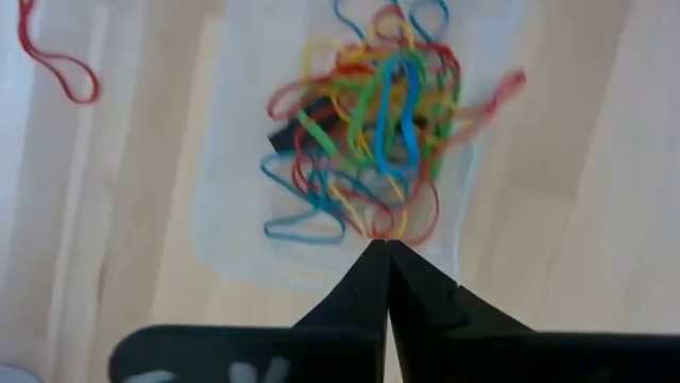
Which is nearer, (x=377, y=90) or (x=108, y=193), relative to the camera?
(x=377, y=90)

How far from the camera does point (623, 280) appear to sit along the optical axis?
0.22m

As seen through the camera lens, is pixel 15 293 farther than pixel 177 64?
Yes

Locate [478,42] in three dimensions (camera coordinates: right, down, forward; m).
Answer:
(0.089, -0.101, 0.226)

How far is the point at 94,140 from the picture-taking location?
0.28m

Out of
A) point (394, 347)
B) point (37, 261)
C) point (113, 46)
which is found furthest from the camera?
point (37, 261)

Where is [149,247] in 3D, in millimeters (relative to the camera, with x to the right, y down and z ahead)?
(-156, 42, 274)

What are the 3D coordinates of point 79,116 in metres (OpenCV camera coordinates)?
(-0.216, -0.064, 0.278)

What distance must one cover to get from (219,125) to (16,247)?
0.710ft

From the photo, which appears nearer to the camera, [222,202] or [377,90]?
[377,90]

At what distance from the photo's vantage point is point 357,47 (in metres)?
0.23

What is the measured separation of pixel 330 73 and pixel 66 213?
251mm

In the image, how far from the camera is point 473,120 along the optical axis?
0.23 m

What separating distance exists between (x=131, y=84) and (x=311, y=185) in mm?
168

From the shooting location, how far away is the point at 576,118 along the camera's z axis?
0.22 metres

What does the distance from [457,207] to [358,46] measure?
129mm

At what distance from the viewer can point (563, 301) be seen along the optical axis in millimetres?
226

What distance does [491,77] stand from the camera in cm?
22.6

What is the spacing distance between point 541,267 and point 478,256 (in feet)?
0.13

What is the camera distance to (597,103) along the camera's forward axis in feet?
0.71

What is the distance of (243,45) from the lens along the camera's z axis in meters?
0.25

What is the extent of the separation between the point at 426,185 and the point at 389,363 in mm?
131

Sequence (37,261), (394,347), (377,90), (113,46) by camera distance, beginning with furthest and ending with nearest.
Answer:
1. (37,261)
2. (113,46)
3. (394,347)
4. (377,90)
